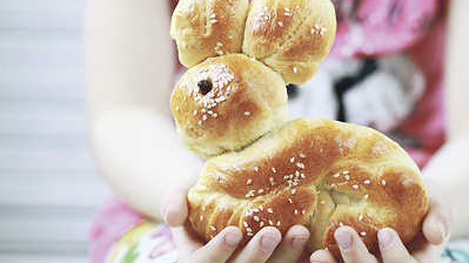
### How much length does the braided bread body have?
Approximately 5.3 inches.

